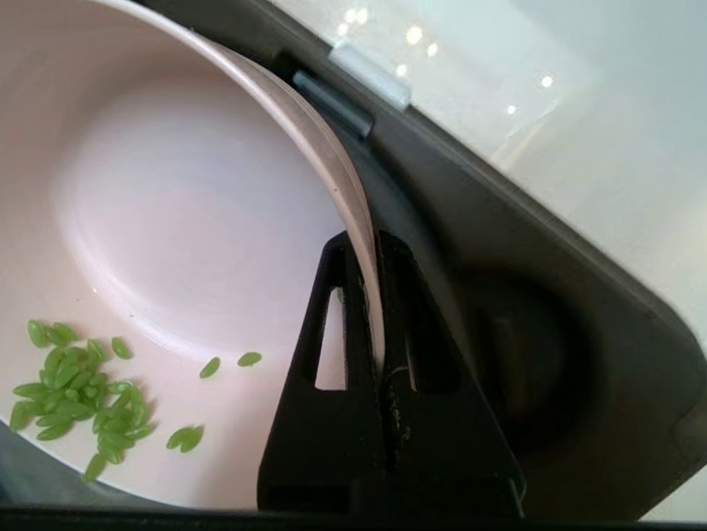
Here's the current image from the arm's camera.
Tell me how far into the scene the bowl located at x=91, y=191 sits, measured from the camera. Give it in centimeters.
14.5 centimeters.
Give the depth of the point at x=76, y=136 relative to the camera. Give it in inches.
5.3 inches.
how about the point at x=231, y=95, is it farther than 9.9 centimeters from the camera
Yes.
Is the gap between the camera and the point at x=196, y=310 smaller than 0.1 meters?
No.
